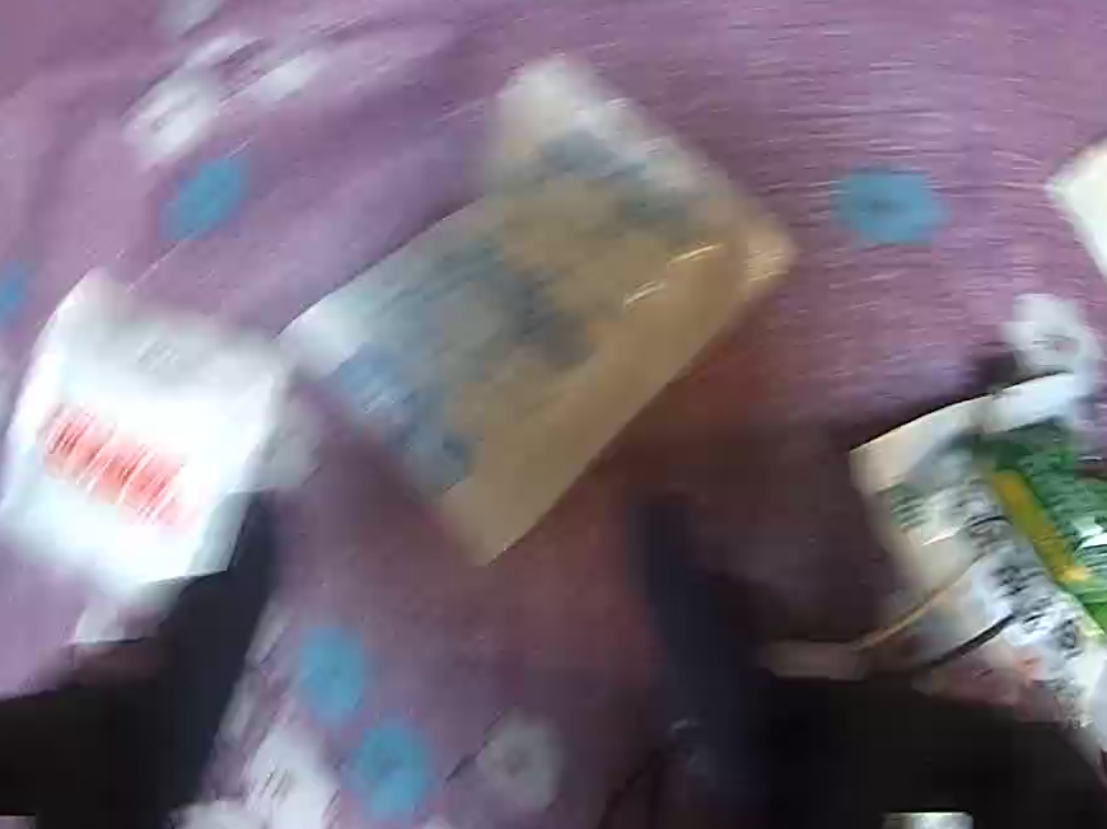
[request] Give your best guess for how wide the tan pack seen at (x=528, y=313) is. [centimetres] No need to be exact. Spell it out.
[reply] Seven centimetres
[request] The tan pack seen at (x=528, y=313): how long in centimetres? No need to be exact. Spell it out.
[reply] Ten centimetres
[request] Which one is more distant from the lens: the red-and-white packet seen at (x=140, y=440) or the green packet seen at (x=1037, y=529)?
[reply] The red-and-white packet
